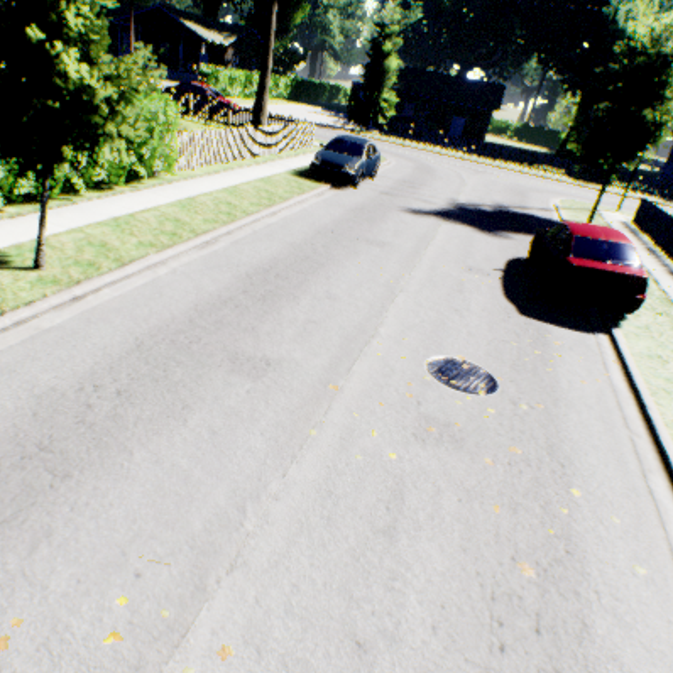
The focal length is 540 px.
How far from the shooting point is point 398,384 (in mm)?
7911

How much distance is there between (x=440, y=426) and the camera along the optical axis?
7.13 m

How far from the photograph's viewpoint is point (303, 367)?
7775 mm

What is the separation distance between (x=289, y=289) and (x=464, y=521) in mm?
5946

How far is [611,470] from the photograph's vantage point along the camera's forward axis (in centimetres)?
708

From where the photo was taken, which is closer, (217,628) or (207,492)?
(217,628)

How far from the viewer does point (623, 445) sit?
7.73 metres

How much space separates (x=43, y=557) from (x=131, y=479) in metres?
1.08

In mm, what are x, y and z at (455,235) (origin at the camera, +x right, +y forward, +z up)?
(3690, 17284, 3161)

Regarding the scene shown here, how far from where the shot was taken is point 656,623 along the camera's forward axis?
499 centimetres

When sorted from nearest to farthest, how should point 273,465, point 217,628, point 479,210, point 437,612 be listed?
1. point 217,628
2. point 437,612
3. point 273,465
4. point 479,210

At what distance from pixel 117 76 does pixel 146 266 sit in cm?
325

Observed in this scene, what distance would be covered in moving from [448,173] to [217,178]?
1726 centimetres

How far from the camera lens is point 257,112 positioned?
89.5 ft

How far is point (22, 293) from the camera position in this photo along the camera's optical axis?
781cm

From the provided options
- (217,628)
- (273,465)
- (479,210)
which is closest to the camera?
(217,628)

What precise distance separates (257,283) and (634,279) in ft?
26.0

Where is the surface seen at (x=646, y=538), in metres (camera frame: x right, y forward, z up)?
(3.34, 6.03, -2.19)

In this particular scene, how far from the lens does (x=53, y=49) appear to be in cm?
751

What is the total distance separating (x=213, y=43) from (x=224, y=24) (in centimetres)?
494

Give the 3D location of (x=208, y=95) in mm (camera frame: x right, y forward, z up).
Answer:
(-8001, 33372, 14937)

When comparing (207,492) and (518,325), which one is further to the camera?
(518,325)

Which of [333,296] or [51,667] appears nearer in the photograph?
[51,667]
